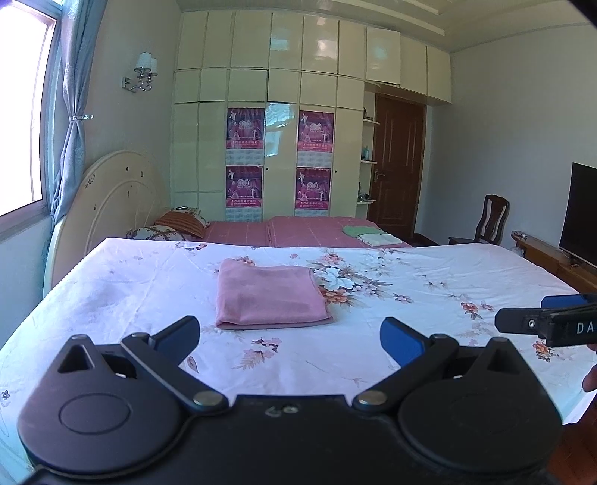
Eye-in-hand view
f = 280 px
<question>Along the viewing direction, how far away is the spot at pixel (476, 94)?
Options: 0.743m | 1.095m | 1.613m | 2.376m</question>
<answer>2.376m</answer>
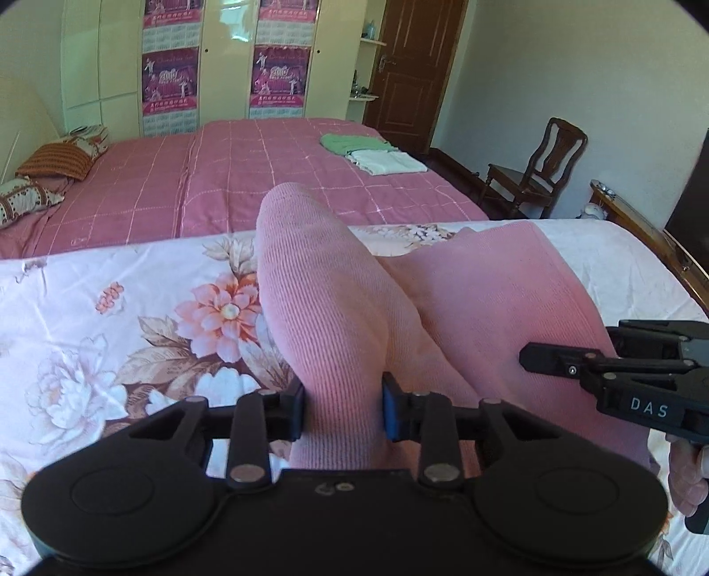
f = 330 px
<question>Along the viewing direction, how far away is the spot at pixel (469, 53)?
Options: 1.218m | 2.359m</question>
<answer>2.359m</answer>
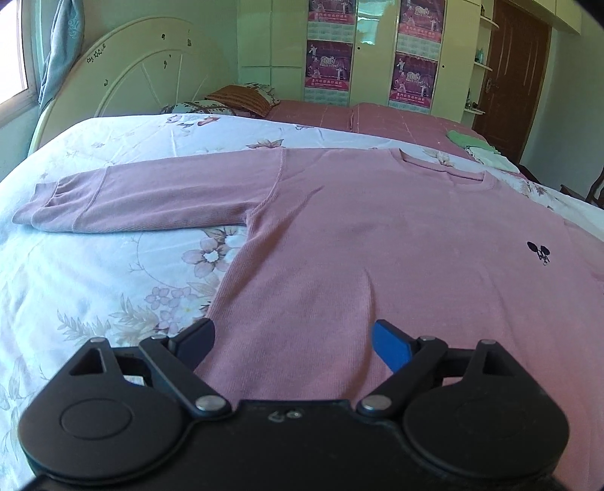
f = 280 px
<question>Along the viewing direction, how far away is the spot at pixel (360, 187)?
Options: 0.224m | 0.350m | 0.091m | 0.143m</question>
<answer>0.350m</answer>
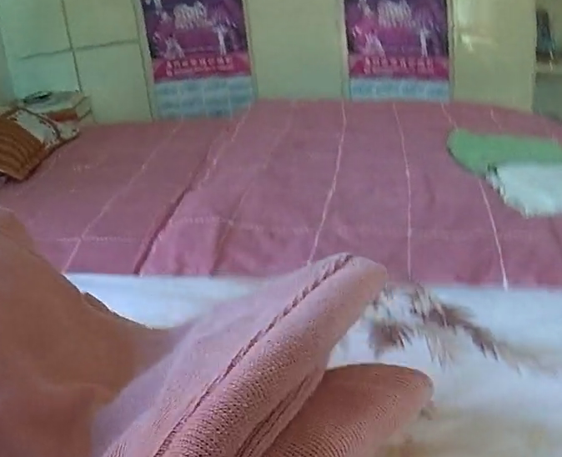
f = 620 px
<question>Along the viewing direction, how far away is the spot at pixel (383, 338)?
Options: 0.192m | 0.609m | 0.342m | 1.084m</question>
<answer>0.342m</answer>
